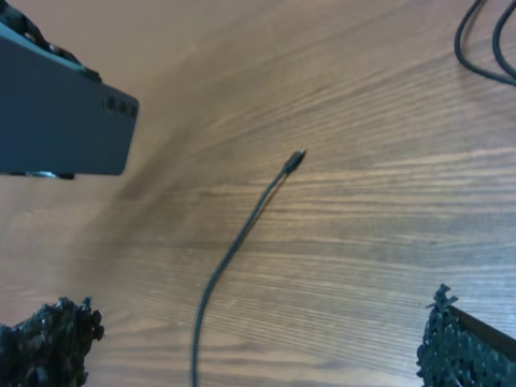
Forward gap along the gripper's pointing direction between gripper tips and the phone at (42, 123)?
15.8 centimetres
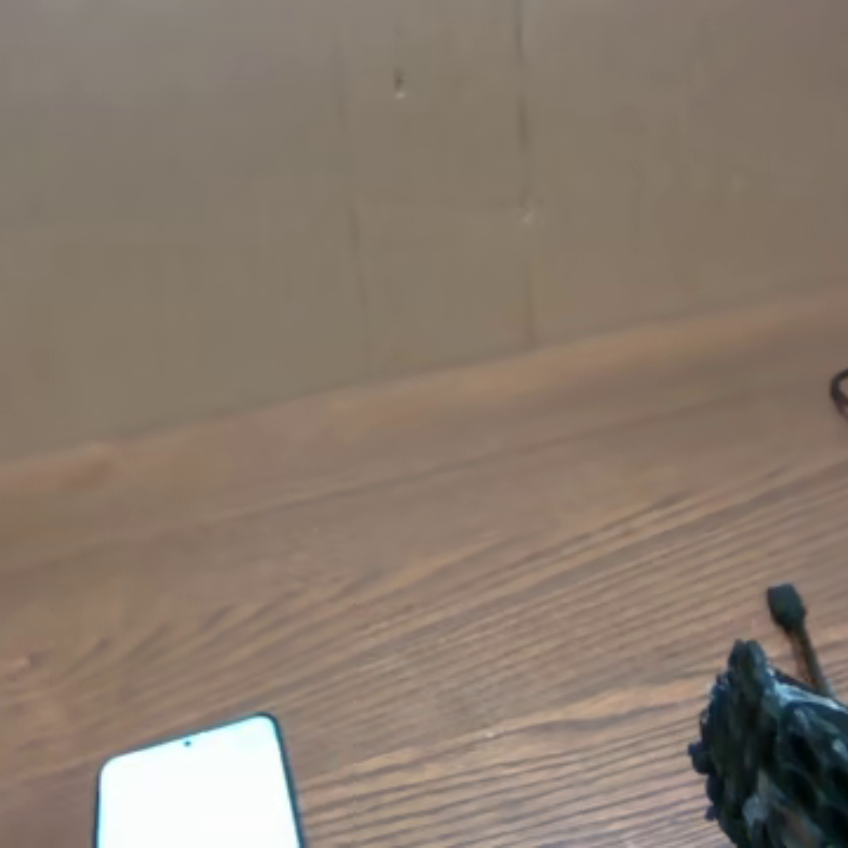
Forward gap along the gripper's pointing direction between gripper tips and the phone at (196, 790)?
13.4 centimetres
